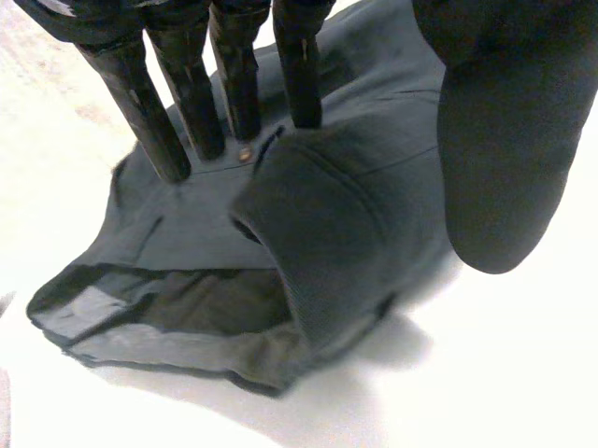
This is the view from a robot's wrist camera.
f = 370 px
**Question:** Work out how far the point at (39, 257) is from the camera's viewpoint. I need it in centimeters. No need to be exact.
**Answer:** about 49 cm

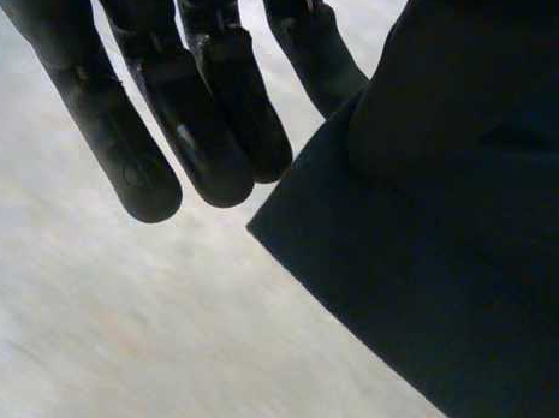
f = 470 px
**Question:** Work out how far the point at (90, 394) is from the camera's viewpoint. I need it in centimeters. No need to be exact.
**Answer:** about 56 cm

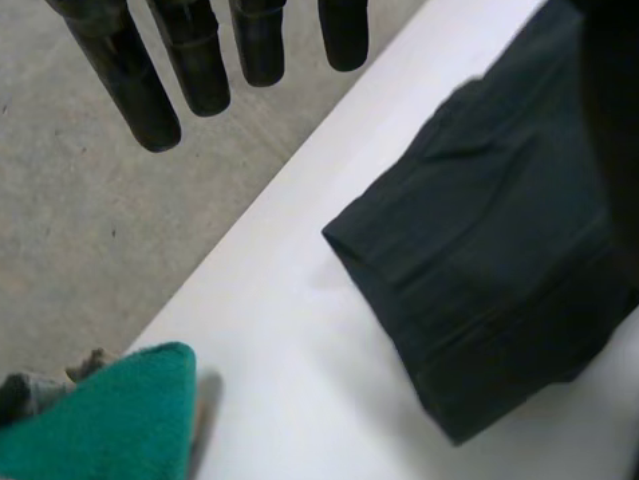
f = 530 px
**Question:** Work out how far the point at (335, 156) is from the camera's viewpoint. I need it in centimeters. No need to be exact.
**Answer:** about 57 cm

